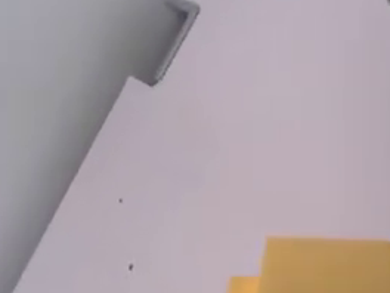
Please report the distance between the lens and the spot at pixel (33,110).
a. 16.9 in
b. 8.3 in
c. 69.4 in
d. 34.2 in

a

i need the depth for the spot at pixel (59,76)
a. 26.5 in
b. 17.0 in

b

In three-dimensional space, how far apart are the spot at pixel (345,124) and the spot at pixel (59,76)?
a. 4.0 in
b. 8.4 in
c. 1.9 in
d. 0.9 in

b

Depth reading at the spot at pixel (345,124)?
a. 3.8 in
b. 5.6 in
c. 12.5 in
d. 8.4 in

c

Tell me the distance from the camera to the spot at pixel (49,141).
a. 17.6 in
b. 46.8 in
c. 28.7 in
d. 76.2 in

a

From the camera, how far is the spot at pixel (308,27)?
a. 7.7 in
b. 14.0 in
c. 46.2 in
d. 25.4 in

b

What's the distance from my viewpoint to the spot at pixel (355,97)?
a. 7.1 in
b. 12.6 in

b

